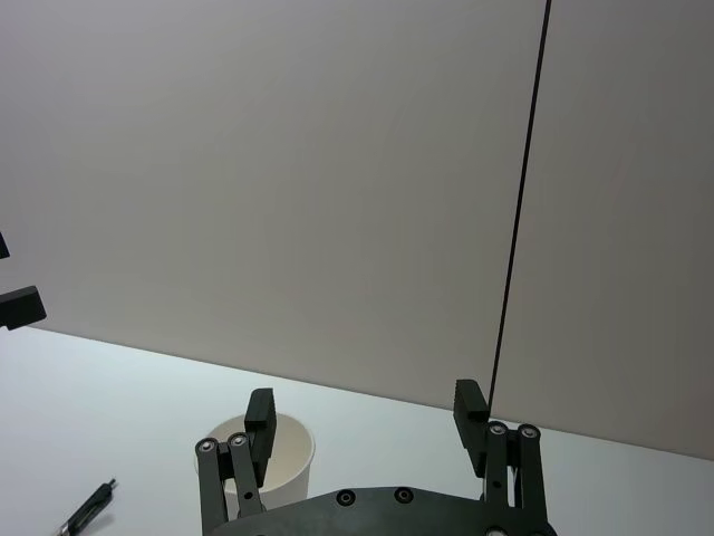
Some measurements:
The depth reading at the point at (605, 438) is 511 mm.
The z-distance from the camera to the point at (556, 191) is 434 mm.
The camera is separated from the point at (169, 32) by 493 mm.
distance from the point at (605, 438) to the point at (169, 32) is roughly 687 mm
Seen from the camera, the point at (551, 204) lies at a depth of 439 mm.
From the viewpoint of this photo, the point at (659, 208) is 411 mm away.
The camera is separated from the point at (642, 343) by 460 mm.
